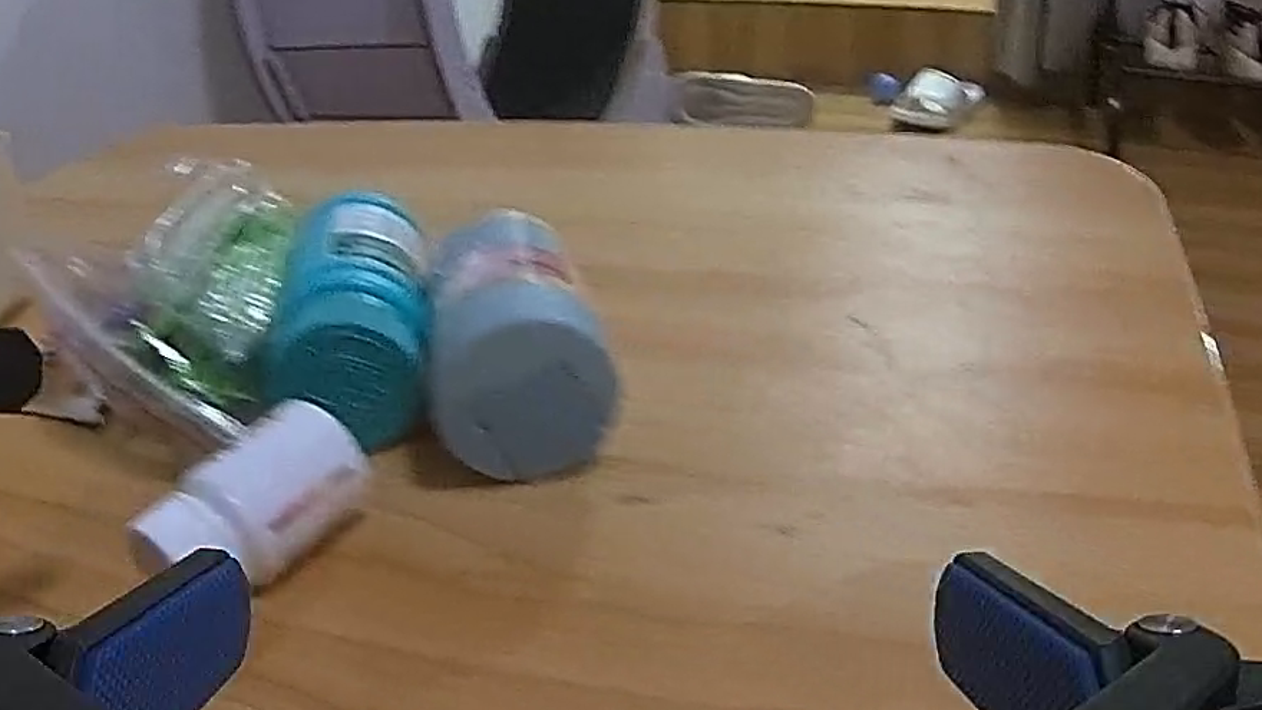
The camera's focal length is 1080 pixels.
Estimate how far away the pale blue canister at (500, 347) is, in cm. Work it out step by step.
Real size ≈ 4.7 cm
Opposite edges: (426, 347), (610, 347)
Size in pixels = 610 − 426 = 184 px
Distance from the camera = focal length × real size / size in pixels = 1080 × 4.7 / 184 = 27.6 cm
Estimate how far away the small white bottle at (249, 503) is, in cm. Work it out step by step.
Real size ≈ 3.3 cm
Opposite edges: (211, 456), (296, 561)
Size in pixels = √((296 − 211)² + (561 − 456)²) = 135 px
Distance from the camera = focal length × real size / size in pixels = 1080 × 3.3 / 135 = 26.4 cm
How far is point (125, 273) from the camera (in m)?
0.302
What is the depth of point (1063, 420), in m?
0.283
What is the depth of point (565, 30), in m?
1.787
